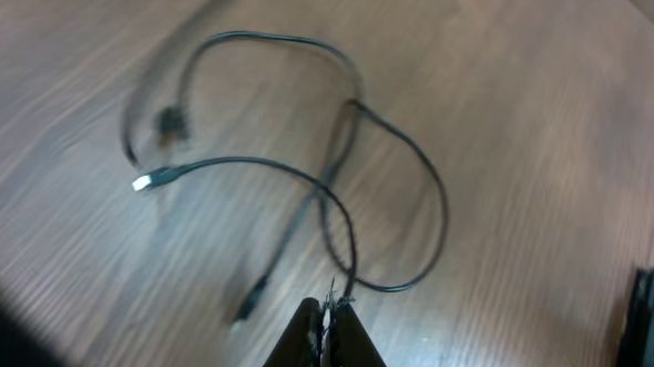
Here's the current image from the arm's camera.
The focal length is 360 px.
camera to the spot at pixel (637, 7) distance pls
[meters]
about 0.574 m

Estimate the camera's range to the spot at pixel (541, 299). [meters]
about 0.389 m

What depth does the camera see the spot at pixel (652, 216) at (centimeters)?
about 47.8 cm

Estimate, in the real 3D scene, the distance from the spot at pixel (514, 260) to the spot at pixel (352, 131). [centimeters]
about 22.6 cm

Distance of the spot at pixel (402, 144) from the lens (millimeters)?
about 378 mm

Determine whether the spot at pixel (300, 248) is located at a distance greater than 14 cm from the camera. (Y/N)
Y

